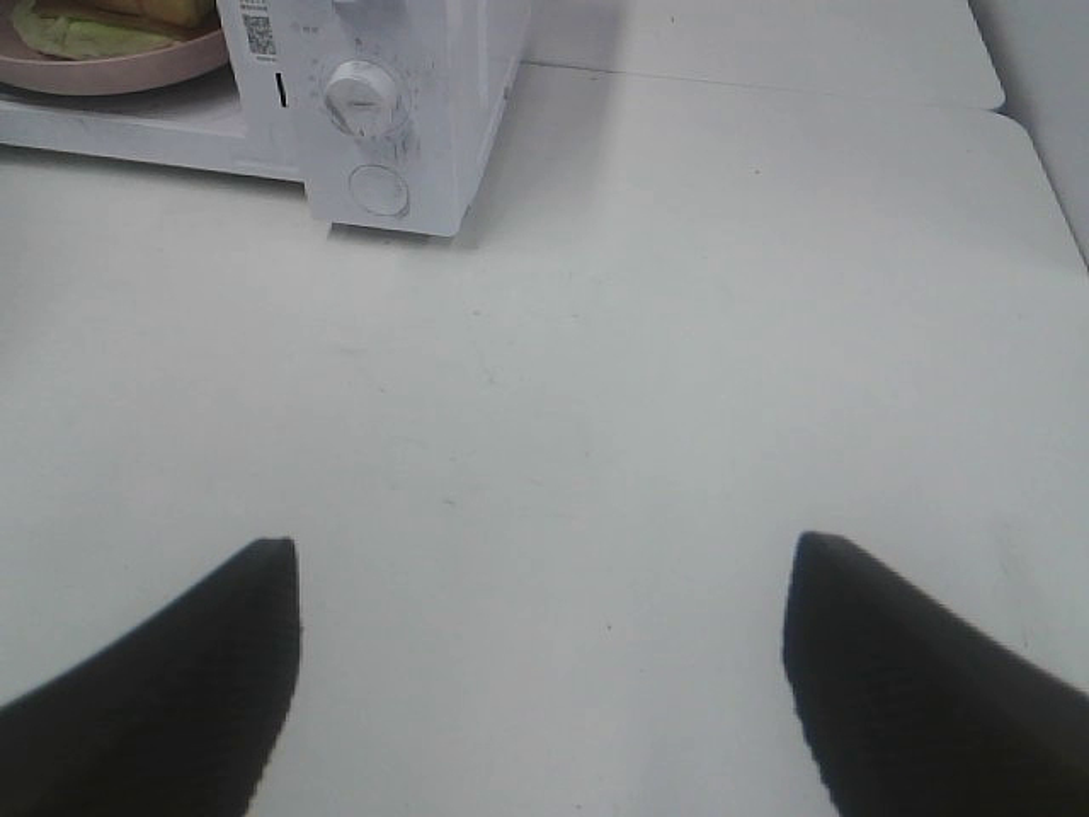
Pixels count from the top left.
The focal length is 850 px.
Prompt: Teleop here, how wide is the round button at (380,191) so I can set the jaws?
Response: about 3.4 cm

